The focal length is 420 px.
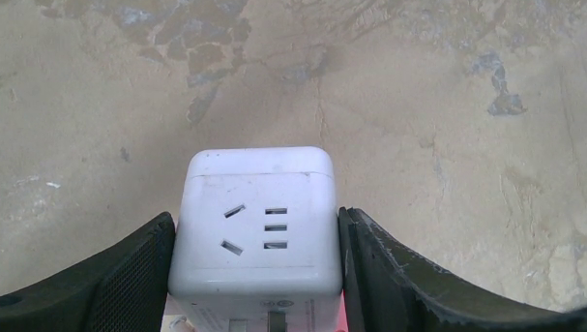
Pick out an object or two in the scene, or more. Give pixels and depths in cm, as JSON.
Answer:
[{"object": "white cube socket", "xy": [256, 226], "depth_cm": 13.9}]

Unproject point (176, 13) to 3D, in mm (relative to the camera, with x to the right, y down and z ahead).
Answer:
(-91, -119, 316)

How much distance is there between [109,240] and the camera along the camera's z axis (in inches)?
11.43

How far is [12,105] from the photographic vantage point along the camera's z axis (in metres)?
0.293

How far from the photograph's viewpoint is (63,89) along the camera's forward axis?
29.9 cm

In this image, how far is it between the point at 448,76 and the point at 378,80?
59 mm

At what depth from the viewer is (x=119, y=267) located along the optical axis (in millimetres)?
94

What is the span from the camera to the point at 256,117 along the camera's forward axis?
313mm

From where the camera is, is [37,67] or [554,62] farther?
[554,62]

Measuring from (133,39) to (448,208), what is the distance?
27.3cm

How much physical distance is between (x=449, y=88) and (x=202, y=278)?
0.897 ft

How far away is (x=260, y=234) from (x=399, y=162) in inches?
8.16

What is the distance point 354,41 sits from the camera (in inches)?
12.98

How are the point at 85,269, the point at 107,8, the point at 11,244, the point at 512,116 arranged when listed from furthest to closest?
the point at 512,116
the point at 107,8
the point at 11,244
the point at 85,269

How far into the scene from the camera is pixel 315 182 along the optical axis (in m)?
0.151

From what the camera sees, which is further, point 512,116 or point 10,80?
point 512,116

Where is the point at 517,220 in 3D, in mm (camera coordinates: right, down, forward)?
(174, 42, 326)

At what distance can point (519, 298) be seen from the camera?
31.9 cm
